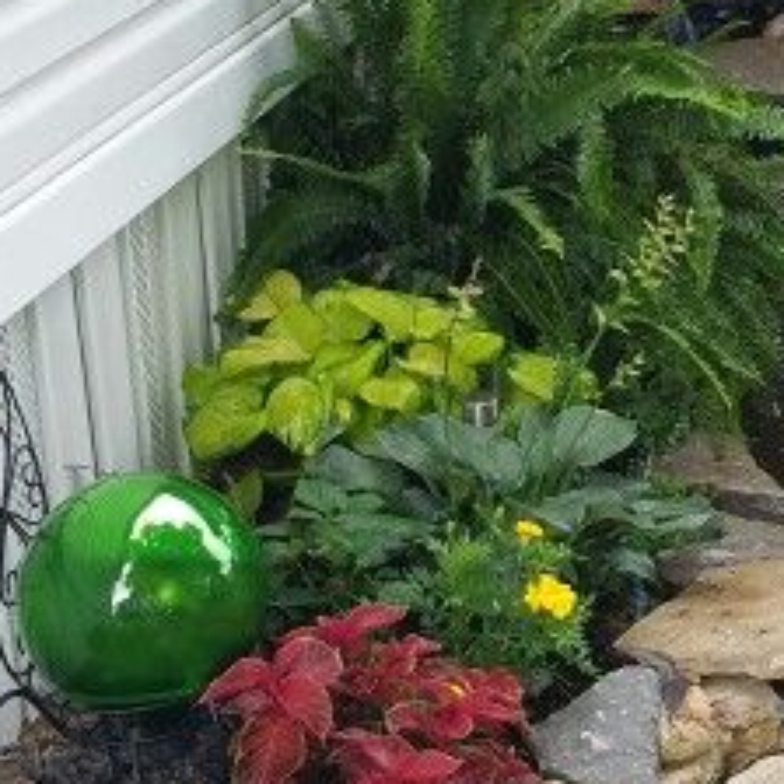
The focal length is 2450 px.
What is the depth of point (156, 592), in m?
2.732
